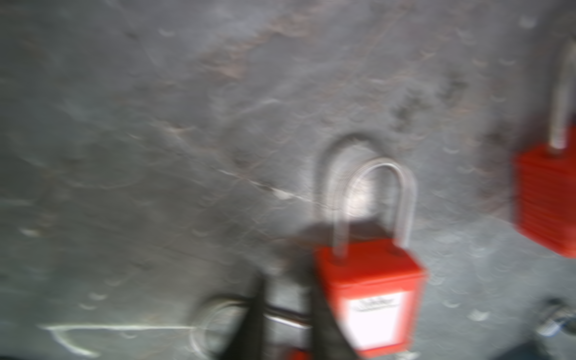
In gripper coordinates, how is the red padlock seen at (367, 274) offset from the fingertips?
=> 0.032 m to the right / 0.019 m up / 0.009 m back.
